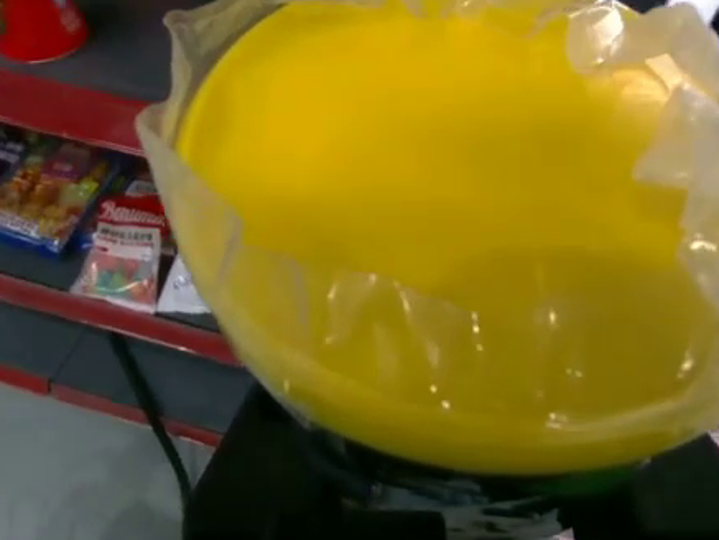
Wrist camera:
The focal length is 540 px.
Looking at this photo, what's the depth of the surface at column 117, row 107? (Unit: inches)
15.9 in.

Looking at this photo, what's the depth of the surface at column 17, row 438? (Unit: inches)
47.9 in.

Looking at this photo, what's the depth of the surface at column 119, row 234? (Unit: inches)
31.8 in.

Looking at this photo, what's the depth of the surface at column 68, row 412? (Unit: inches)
48.8 in.

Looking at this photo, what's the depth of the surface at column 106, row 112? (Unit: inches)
16.1 in.

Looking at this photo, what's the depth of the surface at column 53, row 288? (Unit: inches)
31.8 in.

